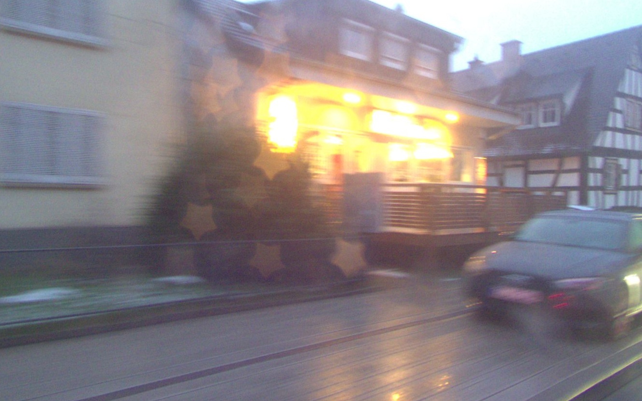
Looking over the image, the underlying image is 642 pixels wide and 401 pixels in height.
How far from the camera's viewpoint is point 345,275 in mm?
7856

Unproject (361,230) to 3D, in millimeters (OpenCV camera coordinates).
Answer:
(698, 519, 8653)

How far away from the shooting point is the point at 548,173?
66.4 ft

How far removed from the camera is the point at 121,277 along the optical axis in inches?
263

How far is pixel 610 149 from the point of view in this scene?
65.2ft

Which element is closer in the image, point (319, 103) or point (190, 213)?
point (190, 213)

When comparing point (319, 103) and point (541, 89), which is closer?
point (319, 103)

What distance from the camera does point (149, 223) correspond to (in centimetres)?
747

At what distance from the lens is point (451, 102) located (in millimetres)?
13305

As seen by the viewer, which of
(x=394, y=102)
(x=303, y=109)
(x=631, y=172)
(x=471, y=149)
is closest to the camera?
(x=303, y=109)

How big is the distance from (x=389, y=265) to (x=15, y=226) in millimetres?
7143

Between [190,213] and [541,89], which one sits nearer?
[190,213]

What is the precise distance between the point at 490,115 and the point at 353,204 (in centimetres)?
797

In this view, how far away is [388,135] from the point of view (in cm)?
1331

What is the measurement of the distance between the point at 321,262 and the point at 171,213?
2534mm

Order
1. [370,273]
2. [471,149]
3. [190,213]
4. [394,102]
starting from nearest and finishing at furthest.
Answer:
[190,213]
[370,273]
[394,102]
[471,149]

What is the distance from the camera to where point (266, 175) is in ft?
24.7

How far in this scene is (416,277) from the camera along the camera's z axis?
9.25 m

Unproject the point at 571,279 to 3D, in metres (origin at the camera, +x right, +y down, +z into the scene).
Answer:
(2.79, 0.86, 5.59)

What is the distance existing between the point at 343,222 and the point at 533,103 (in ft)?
53.1

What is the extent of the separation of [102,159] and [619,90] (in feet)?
63.9

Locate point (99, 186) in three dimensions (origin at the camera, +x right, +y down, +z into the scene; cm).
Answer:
(-395, -23, 830)

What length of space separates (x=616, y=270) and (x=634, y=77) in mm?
19192
